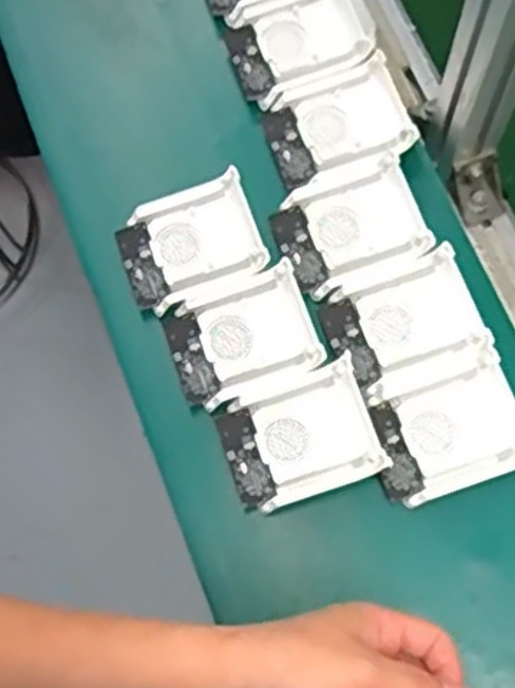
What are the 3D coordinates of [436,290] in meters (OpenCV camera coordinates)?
(0.139, -0.041, 0.678)

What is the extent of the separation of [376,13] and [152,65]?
20.5cm

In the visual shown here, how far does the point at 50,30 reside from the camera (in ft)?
2.672

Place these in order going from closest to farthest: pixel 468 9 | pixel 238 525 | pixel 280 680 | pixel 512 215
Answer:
pixel 280 680 → pixel 468 9 → pixel 238 525 → pixel 512 215

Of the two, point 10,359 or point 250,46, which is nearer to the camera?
point 250,46

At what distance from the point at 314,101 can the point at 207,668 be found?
505 mm

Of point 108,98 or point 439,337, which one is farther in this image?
point 108,98

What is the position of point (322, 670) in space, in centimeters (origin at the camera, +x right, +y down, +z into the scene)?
(3.0, 14.9, 38.9)

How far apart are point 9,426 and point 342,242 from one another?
103.4 cm

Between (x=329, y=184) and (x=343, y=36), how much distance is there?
143 millimetres

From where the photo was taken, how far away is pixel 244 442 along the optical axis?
65.4 centimetres

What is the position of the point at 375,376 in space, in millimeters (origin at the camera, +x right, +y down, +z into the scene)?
(91, 25, 670)

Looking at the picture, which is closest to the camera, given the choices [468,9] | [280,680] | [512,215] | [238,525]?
[280,680]

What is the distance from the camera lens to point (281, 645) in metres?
0.400

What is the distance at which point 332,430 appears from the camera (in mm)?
649

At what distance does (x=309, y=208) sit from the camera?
0.714m

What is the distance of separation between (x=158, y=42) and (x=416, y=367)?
38.8 centimetres

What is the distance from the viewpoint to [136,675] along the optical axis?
1.291ft

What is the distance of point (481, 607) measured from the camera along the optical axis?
62.4cm

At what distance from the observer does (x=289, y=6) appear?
2.567ft

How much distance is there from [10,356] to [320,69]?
0.965m

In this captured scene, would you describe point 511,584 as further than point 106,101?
No

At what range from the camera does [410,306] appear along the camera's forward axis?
68.0 cm
